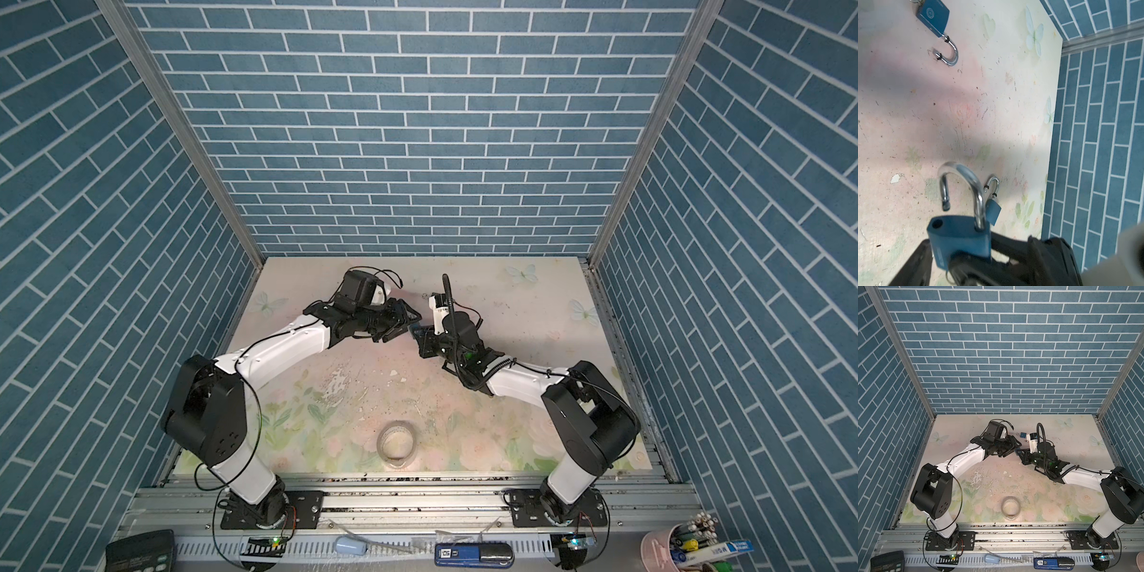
Straight-line range from the fingertips to the small open padlock near (994, 207): 26.9 centimeters.
